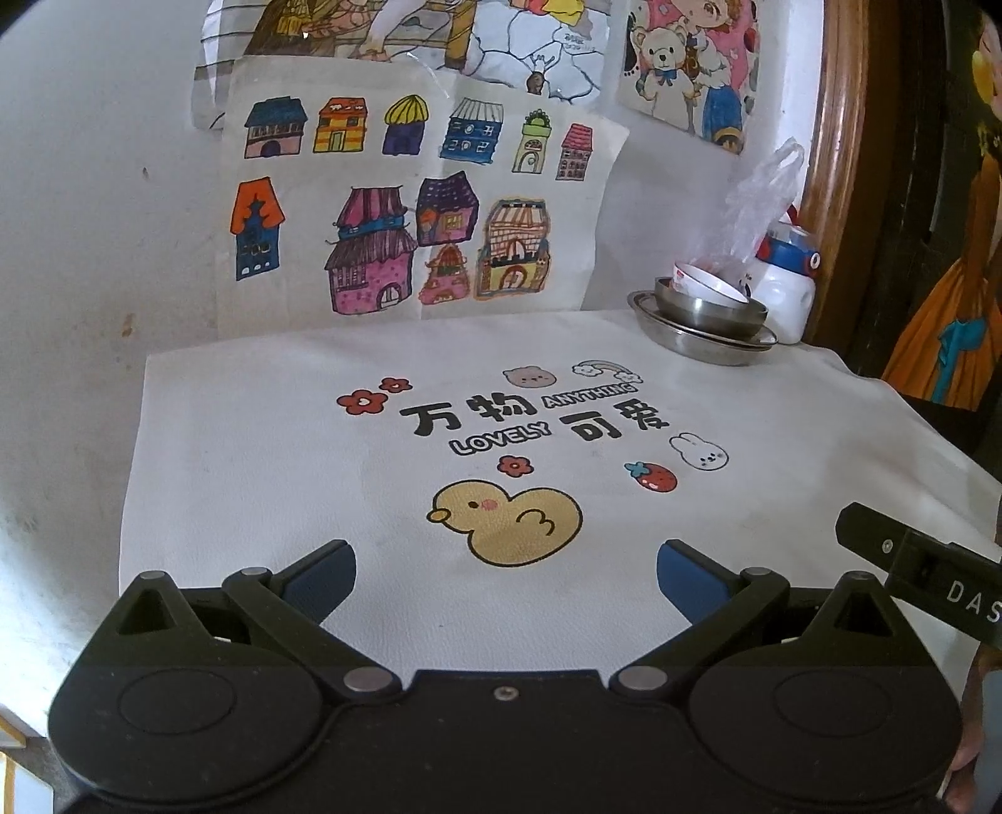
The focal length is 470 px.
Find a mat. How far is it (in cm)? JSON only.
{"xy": [251, 476], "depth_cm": 21.5}
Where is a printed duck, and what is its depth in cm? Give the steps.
Position in the image: (508, 520)
Endpoints: (426, 516), (578, 533)
Span in pixels = √((578 − 426)² + (533 − 516)²) = 153 px
Actual span ≈ 7.2 cm
Depth = focal length × actual span / span in pixels = 470 × 7.2 / 153 = 22.1 cm
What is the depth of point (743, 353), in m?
0.42
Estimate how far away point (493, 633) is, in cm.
16.6
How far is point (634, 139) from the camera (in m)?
0.43
